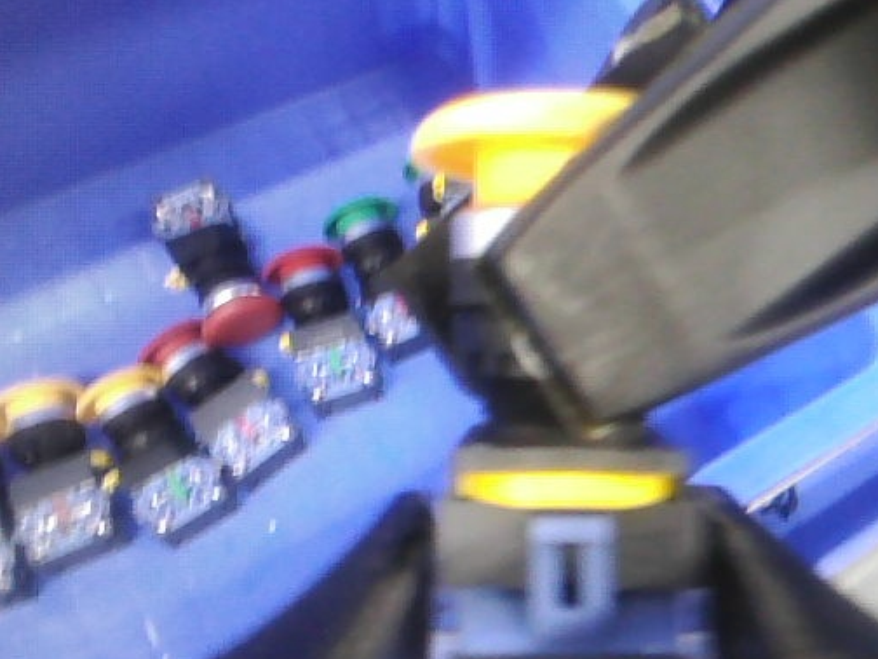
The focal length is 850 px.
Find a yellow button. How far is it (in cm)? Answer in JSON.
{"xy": [565, 489], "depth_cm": 10.0}
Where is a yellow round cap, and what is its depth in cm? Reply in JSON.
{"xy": [511, 131], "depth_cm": 9.8}
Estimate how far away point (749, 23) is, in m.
0.084
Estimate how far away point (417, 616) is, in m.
0.099
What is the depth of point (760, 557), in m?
0.096
